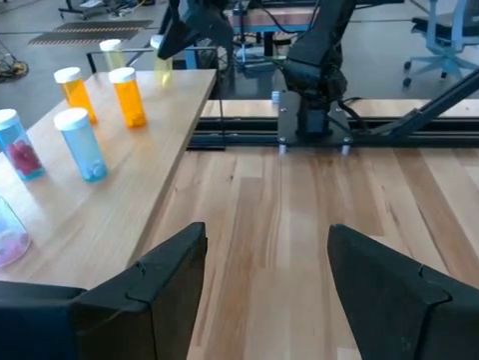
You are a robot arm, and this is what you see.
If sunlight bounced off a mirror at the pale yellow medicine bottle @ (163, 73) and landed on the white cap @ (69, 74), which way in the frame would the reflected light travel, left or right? left
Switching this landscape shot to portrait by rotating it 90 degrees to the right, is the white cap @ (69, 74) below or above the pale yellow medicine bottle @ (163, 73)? above
